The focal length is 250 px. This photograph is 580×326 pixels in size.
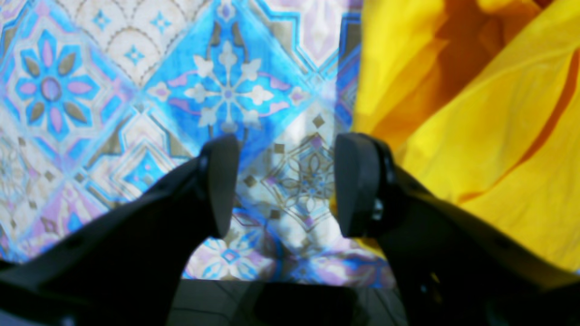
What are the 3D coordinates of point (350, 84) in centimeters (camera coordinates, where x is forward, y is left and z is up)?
(16.7, -3.8, 5.5)

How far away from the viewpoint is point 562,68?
0.146 m

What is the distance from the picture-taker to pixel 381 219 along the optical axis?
8.6 cm

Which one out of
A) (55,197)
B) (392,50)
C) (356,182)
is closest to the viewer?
(356,182)

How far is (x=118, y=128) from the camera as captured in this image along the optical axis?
7.01 inches

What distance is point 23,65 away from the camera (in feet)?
0.566

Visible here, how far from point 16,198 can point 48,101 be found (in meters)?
0.094

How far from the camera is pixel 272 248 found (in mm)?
199

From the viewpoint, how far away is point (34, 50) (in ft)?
0.555

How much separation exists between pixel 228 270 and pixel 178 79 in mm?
153

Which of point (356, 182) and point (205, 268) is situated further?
point (205, 268)

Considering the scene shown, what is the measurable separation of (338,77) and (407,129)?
0.057 metres

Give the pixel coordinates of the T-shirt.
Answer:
(489, 135)

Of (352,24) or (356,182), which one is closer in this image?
(356,182)

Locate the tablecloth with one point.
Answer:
(135,90)

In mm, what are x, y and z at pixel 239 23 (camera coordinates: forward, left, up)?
(159, 36, 92)

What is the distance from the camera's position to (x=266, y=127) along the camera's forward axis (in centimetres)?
17.6

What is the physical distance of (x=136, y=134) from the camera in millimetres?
178

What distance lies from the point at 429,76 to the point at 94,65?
0.221m
